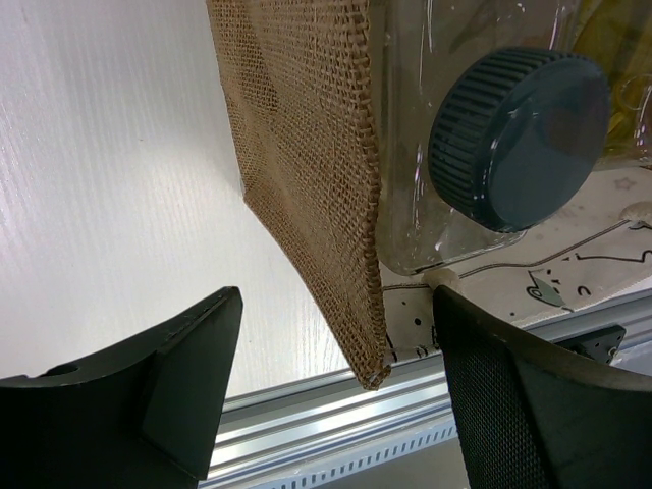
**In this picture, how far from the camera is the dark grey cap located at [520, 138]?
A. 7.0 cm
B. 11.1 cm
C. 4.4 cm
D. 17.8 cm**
A

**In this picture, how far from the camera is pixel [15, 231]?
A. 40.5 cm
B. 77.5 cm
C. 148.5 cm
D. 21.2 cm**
D

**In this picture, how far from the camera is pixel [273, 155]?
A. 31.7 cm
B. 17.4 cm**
B

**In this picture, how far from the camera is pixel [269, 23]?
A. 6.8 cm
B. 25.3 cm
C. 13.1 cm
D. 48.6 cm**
C

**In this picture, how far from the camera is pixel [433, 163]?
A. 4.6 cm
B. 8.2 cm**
B

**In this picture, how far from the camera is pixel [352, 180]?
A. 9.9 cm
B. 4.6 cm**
A

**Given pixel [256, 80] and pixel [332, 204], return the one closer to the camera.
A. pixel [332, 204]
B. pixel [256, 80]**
A

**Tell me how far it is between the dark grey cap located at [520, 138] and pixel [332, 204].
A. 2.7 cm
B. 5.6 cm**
B

